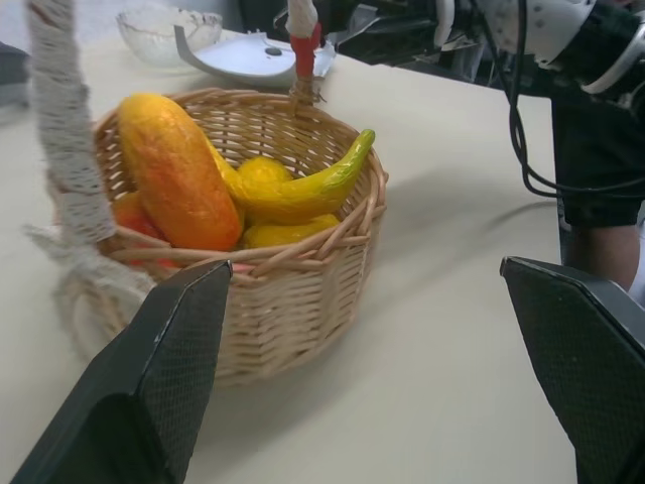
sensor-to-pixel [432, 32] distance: 301 mm
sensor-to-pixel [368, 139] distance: 264 mm
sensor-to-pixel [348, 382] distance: 242 mm
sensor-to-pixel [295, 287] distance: 179 mm
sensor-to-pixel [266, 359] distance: 201 mm
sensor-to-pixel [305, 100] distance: 298 mm
